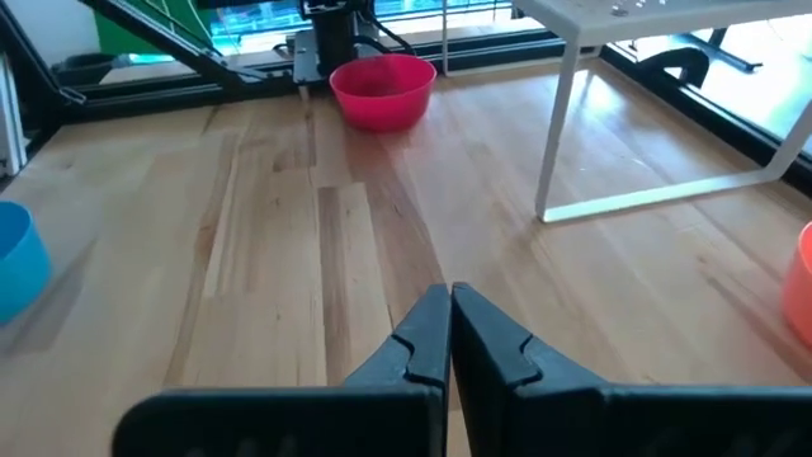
Input: Compute the distance from the fingertips to the blue bowl at pixel (23,255). (in metres)
Output: ~0.338m
